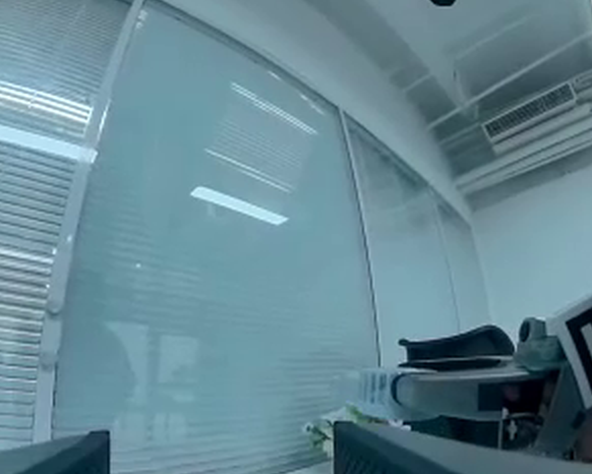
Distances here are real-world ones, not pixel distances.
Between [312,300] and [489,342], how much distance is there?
52.6 cm

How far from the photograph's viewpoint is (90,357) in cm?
45.8

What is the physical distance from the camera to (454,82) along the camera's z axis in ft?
8.553

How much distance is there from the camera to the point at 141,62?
79.5 centimetres

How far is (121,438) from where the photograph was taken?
444mm

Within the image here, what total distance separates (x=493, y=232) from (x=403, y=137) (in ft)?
5.216

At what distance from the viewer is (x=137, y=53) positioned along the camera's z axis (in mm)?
795

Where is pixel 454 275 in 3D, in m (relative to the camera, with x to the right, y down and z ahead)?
(1.141, 0.254, 2.166)

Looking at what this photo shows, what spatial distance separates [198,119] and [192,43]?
1.236ft

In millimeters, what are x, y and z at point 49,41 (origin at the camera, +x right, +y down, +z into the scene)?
(-623, -563, 596)

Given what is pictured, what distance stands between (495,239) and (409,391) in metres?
3.374

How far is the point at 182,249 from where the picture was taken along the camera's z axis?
0.689 m

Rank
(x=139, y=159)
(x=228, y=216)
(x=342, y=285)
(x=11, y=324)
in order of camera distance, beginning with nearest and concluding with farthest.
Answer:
(x=11, y=324) → (x=139, y=159) → (x=228, y=216) → (x=342, y=285)

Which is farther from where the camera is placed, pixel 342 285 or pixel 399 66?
pixel 399 66

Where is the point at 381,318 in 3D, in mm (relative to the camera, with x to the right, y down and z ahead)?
(352, 321, 1234)

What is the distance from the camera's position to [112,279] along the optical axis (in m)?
0.543

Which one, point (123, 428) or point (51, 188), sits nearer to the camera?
point (123, 428)

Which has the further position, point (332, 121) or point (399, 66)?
point (399, 66)

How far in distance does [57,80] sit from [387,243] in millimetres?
1419

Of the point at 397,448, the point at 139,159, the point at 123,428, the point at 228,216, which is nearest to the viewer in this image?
the point at 397,448

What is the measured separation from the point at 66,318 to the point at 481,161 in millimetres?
3602

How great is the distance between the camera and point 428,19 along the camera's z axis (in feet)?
6.904

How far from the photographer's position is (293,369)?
32.37 inches
